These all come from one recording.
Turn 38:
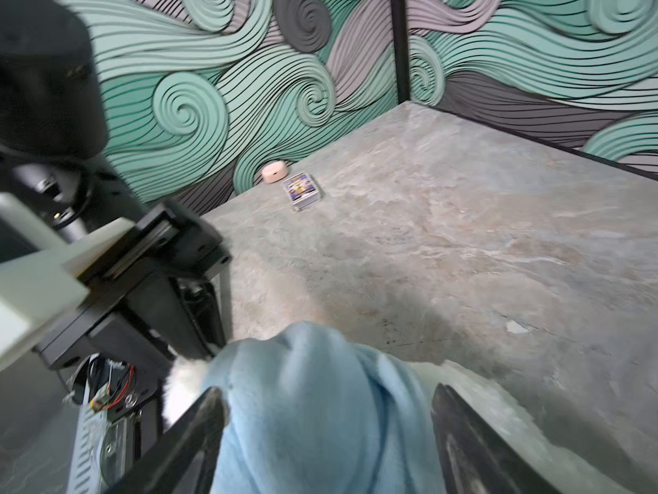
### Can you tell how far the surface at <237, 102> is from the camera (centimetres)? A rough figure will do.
61

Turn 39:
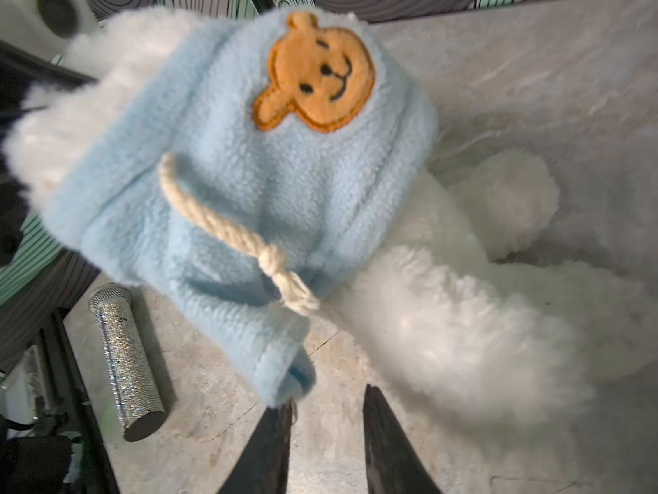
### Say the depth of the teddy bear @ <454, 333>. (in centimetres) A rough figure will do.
9

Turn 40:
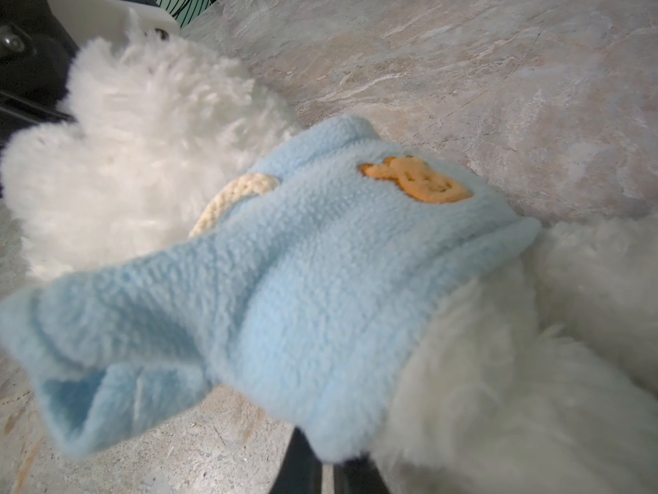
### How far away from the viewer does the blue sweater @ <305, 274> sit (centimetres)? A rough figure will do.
6

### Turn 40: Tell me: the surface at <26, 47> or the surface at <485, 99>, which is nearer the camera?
surface at <26, 47>

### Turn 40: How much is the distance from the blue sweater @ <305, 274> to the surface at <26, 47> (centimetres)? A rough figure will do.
17

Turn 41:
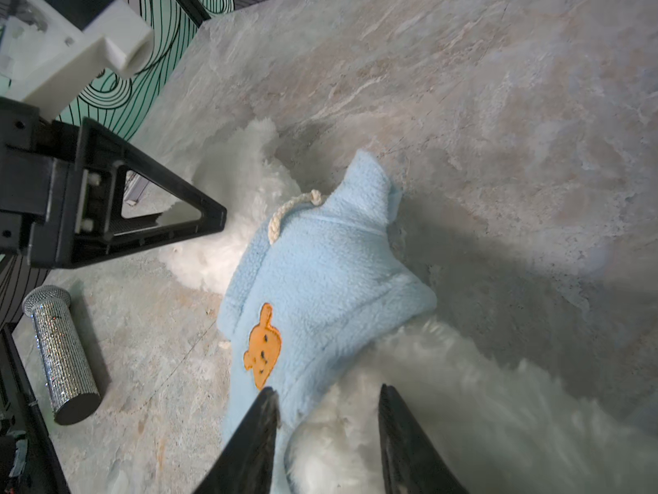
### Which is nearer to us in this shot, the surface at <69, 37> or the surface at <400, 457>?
surface at <400, 457>

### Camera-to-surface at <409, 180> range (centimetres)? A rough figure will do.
24

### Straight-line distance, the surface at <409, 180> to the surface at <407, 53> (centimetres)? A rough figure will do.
15

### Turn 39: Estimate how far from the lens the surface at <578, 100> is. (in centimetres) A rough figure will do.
27

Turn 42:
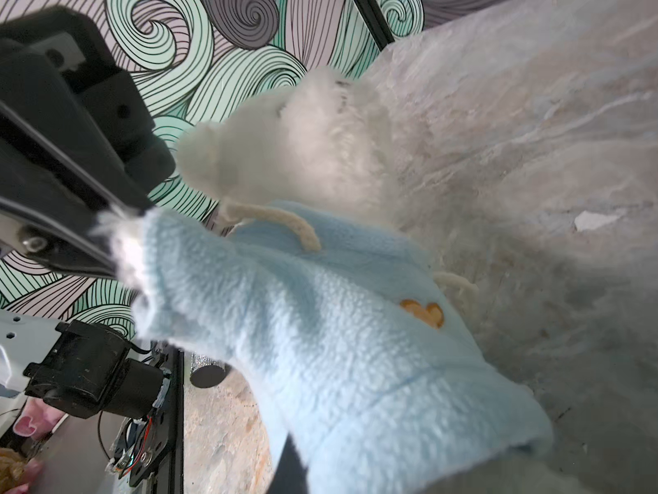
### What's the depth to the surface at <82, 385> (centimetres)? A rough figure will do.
31

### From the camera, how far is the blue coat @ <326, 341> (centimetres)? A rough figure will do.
6

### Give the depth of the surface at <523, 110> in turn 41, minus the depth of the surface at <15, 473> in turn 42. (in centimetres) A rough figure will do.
-32

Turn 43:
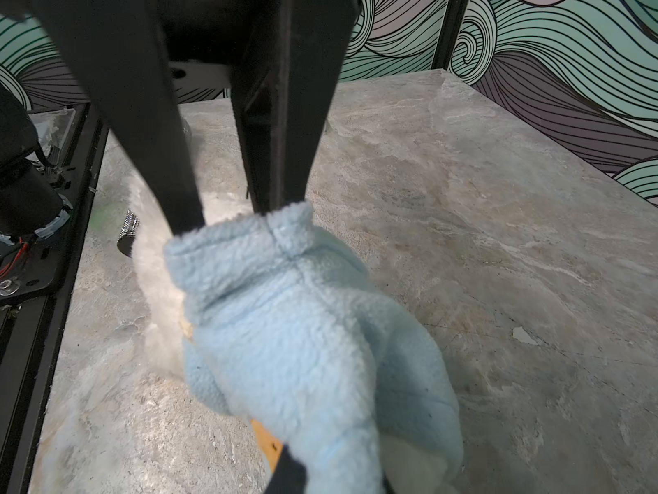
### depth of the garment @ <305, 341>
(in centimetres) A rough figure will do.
6

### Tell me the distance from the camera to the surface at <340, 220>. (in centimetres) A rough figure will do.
35

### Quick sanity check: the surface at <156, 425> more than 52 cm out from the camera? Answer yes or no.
no

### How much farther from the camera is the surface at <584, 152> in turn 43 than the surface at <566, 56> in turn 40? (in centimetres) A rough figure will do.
25

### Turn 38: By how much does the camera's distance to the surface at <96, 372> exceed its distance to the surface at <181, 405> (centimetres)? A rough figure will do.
28

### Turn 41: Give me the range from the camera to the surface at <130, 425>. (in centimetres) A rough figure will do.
29

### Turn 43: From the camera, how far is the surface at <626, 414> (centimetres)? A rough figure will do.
23

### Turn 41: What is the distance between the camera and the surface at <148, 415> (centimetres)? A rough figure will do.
28

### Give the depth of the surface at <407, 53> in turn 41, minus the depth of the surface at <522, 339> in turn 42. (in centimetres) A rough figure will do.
12

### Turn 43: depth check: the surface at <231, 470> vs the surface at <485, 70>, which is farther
surface at <485, 70>

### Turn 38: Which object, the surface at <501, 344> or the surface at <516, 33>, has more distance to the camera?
surface at <516, 33>

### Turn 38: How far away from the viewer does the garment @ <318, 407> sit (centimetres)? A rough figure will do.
13

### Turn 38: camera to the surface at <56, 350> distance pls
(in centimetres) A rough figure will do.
14

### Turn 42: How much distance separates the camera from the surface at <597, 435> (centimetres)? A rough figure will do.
13

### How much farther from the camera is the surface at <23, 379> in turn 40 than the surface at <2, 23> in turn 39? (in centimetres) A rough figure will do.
9

